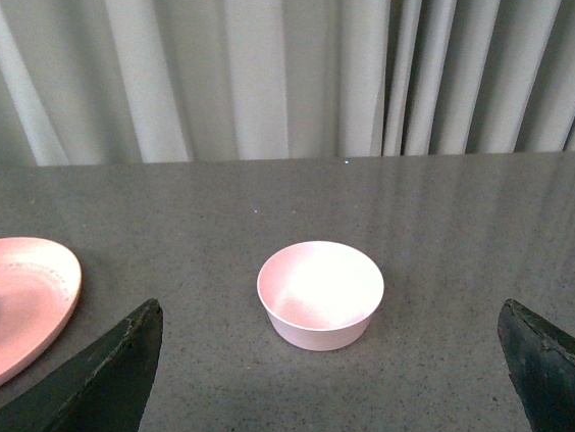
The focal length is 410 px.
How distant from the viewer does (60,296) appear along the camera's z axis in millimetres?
427

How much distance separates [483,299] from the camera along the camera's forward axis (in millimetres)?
416

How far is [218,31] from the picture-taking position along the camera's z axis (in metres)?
0.622

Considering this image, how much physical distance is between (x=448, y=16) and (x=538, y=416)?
598 millimetres

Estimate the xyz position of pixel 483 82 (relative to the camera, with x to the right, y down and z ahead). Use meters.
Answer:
(0.319, -0.217, 0.650)

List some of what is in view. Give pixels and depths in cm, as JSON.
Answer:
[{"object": "bowl", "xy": [319, 294], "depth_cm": 42.9}]

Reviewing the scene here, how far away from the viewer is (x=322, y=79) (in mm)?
658

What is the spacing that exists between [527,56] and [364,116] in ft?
0.847

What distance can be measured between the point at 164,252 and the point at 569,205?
22.29 inches

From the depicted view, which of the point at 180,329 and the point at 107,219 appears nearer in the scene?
the point at 180,329

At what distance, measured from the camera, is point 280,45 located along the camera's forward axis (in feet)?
1.966

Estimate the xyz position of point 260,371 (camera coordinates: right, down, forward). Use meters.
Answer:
(-0.023, 0.135, 0.351)

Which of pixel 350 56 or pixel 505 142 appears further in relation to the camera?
pixel 505 142

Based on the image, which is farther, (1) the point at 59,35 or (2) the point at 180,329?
(1) the point at 59,35

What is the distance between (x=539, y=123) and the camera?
0.690 metres

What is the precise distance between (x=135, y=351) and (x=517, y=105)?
0.727 metres

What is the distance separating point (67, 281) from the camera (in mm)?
444

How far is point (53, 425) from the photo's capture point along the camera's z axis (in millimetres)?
62
